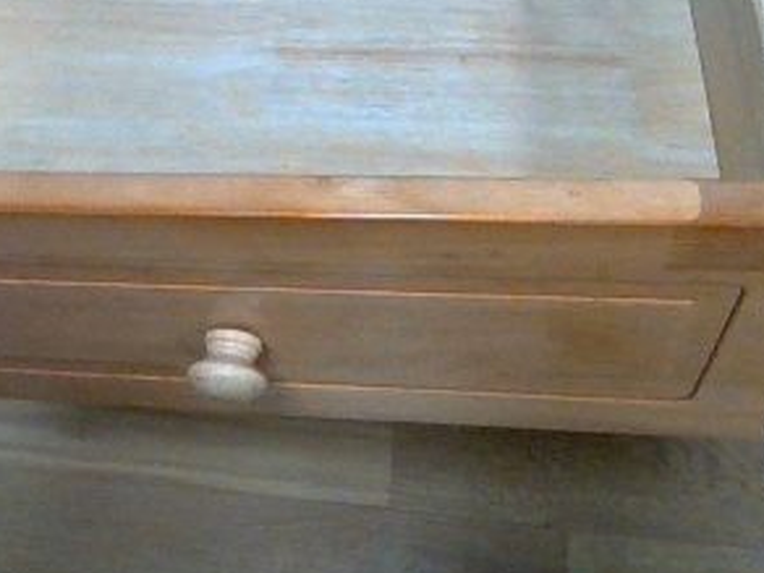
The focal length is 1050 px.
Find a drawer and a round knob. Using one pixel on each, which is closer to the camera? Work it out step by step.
Drawer: pixel (289, 208), depth ≈ 28.3 cm
Round knob: pixel (231, 362), depth ≈ 33.6 cm
Comparison: 28.3 < 33.6
Closer to the camera: drawer
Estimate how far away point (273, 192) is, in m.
0.286
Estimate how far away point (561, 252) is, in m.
0.280
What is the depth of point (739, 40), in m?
0.364
